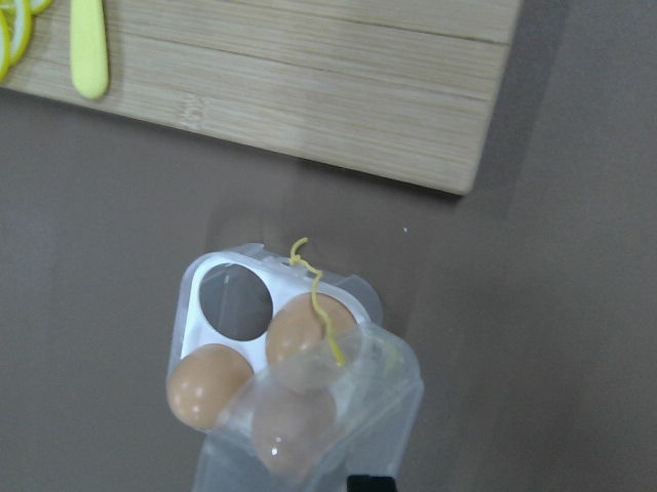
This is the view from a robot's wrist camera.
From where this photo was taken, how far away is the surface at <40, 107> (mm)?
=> roughly 294 mm
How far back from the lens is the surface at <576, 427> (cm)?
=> roughly 23.1 cm
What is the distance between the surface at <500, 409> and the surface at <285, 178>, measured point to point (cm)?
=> roughly 16.3 cm
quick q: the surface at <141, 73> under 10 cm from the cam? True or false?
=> false
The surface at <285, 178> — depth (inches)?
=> roughly 10.0 in
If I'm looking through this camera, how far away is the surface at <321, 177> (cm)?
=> roughly 24.7 cm
